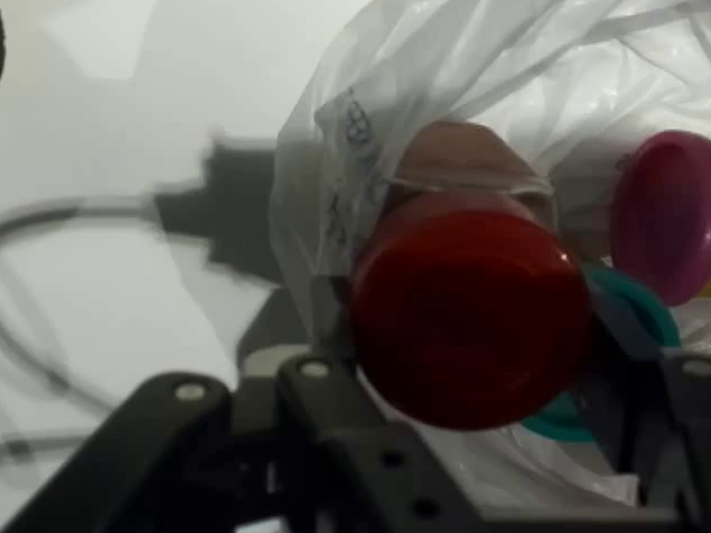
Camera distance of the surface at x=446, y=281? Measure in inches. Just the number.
6.0
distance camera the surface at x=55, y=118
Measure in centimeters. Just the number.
25.8
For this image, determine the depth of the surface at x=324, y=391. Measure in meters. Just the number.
0.121
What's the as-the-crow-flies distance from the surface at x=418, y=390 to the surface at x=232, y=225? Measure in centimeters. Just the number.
13.1
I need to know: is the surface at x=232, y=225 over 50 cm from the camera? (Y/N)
N
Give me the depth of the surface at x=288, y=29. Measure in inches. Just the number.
9.7
